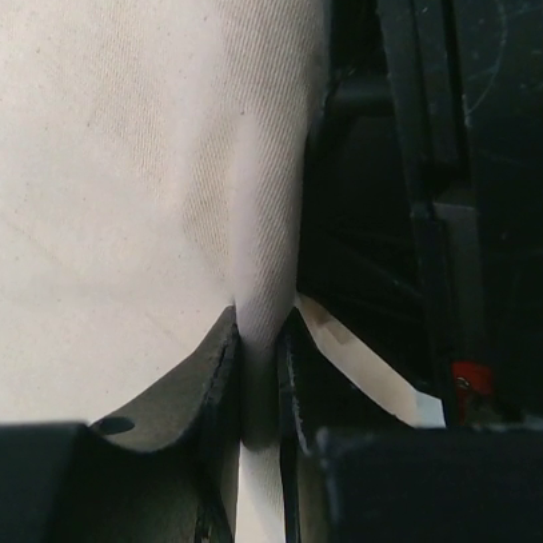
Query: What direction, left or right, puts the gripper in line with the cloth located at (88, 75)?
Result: Left.
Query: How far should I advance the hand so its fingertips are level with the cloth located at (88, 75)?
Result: 2.8 inches.
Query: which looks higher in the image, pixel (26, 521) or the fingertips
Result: The fingertips.
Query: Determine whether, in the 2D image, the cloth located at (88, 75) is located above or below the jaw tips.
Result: Above.
